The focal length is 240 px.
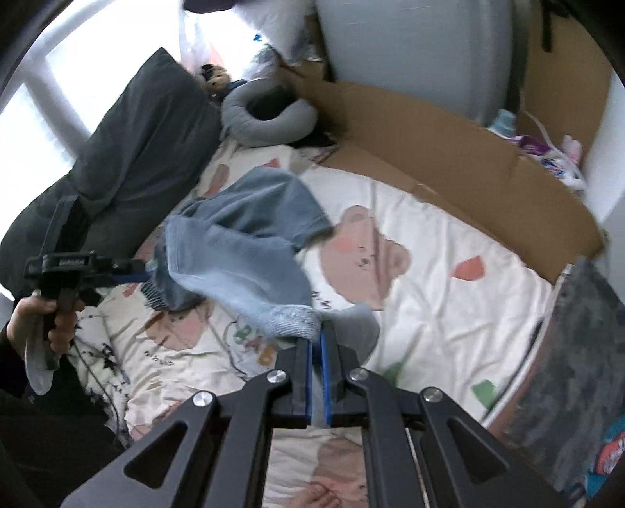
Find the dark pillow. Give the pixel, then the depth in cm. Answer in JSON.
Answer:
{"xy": [128, 148], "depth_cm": 49.6}

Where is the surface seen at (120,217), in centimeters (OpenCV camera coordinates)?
(-62.9, -15.7, 57.7)

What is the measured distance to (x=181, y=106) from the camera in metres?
0.53

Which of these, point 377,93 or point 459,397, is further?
point 377,93

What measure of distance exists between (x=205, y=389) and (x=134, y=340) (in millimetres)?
281

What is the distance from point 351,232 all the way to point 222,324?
0.35m

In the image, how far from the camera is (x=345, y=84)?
0.53 metres

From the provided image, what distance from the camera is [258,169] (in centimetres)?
58.0

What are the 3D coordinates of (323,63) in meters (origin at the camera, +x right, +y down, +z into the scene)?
(0.026, -0.576, 0.502)

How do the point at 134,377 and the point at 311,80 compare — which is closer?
the point at 134,377

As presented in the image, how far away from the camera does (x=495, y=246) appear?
42.3 centimetres

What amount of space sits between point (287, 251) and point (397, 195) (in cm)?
30.1

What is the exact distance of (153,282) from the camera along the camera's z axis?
18.77 inches

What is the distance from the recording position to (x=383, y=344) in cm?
39.6

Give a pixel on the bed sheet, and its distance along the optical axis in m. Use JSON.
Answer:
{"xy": [449, 312], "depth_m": 0.390}

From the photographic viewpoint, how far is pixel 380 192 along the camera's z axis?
55.9 cm

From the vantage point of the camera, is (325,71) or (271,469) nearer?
(271,469)

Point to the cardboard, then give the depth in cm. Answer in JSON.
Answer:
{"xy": [449, 156], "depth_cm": 43.7}

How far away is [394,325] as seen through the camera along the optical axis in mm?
407

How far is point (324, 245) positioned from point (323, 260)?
36 millimetres
